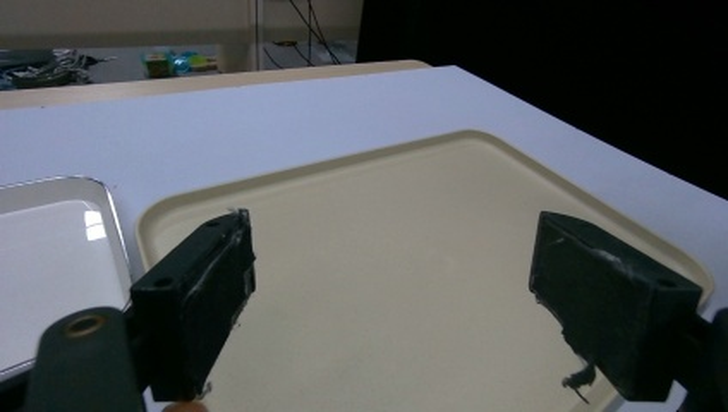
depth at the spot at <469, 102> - 55 cm
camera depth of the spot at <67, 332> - 6 cm
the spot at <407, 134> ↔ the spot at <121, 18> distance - 96 cm
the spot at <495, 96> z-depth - 59 cm
